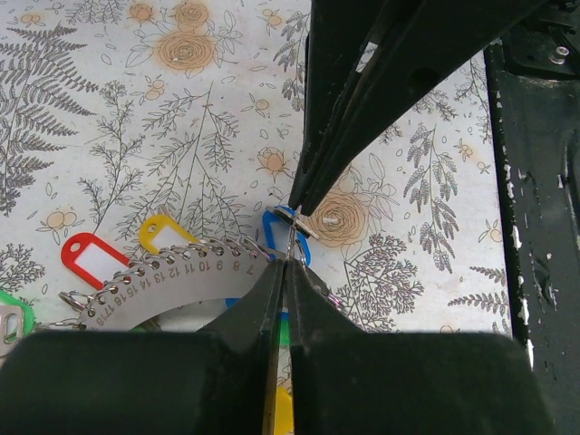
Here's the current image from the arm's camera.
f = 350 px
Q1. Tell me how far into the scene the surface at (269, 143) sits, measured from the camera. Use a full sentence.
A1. Looking through the camera, the surface at (269, 143) is about 235 millimeters away.

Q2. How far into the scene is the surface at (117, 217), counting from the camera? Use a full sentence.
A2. The surface at (117, 217) is at a depth of 206 millimeters.

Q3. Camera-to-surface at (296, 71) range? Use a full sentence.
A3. The surface at (296, 71) lies at roughly 263 millimeters from the camera.

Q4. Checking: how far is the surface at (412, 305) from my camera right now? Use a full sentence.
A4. The camera sees the surface at (412, 305) at a depth of 197 millimeters.

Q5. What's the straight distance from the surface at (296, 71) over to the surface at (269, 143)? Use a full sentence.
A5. distance from the surface at (296, 71) to the surface at (269, 143) is roughly 69 millimeters

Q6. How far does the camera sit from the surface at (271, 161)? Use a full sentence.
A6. Along the camera's viewing axis, the surface at (271, 161) is 229 millimeters out.

